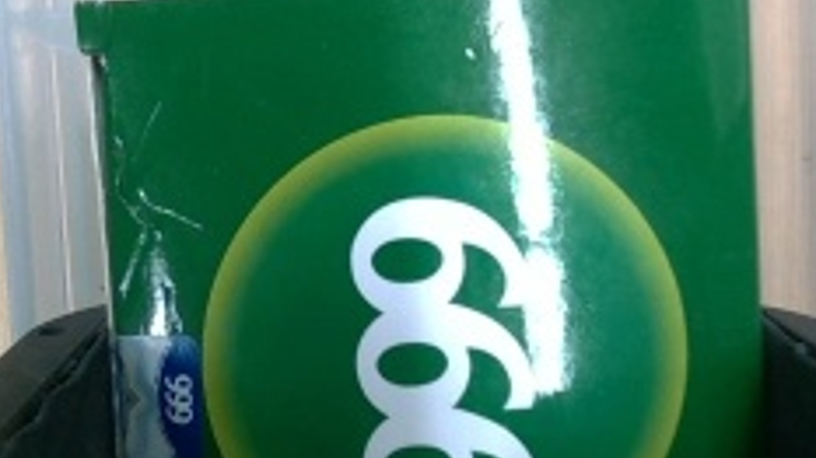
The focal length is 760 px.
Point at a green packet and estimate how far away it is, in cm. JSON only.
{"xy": [429, 187], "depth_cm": 7.9}
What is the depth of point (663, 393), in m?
0.083
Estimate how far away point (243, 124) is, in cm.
7.9
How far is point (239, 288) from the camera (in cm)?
8.0
